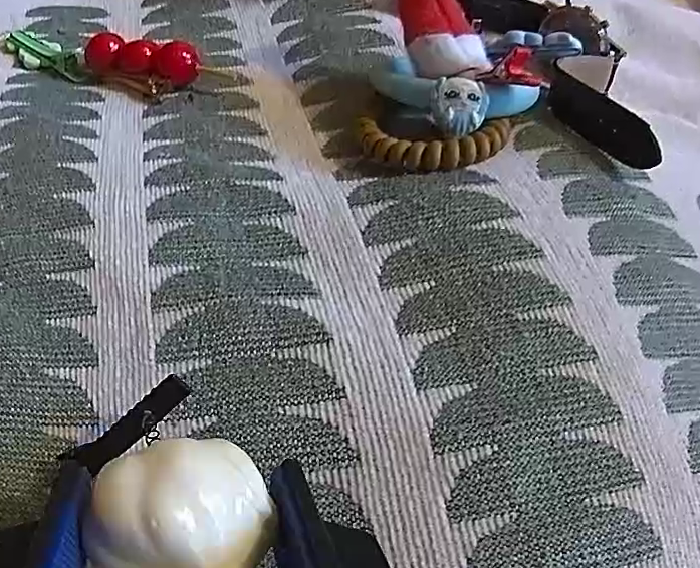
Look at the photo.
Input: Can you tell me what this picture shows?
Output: A glossy cream object sits between two dark gripper jaws above a grey-green and white patterned fabric, with a string of red beads, a brown coiled ring, a watch-like item and other trinkets lying farther back.
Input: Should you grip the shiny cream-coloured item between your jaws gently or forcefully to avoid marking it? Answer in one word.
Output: Gently
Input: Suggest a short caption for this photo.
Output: Trinkets on patterned fabric
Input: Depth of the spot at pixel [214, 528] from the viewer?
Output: about 9.2 cm
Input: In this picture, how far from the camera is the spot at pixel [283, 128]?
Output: about 22.2 cm
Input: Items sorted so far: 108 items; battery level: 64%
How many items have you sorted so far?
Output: I have sorted 108 items so far.
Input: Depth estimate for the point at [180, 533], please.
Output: about 9.0 cm
